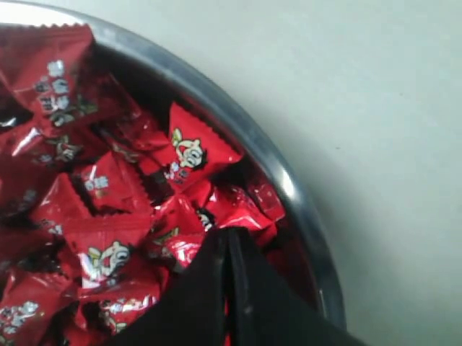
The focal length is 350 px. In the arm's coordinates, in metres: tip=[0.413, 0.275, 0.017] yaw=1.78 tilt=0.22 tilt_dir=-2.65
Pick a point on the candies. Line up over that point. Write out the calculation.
Candies: pixel (109, 209)
Where the gripper would land: (231, 219)
Gap right in the image ≈ -0.046 m
Gap up in the image ≈ 0.008 m
Image right, in the arm's axes = (cos(yaw), sin(yaw)) = (cos(1.78), sin(1.78)) = (-0.208, 0.978)
Image up, in the arm's axes = (-sin(yaw), cos(yaw)) = (-0.978, -0.208)
Move = gap right × image right + gap up × image up = -0.046 × (-0.208, 0.978) + 0.008 × (-0.978, -0.208) = (0.002, -0.047) m
Target = tip + move = (0.413, 0.275) + (0.002, -0.047) = (0.415, 0.228) m
Distance to move = √(0.002² + (-0.047)²) = 0.047 m
Lined up already (within 0.02 m)? 0.047 ≥ 0.02, so no
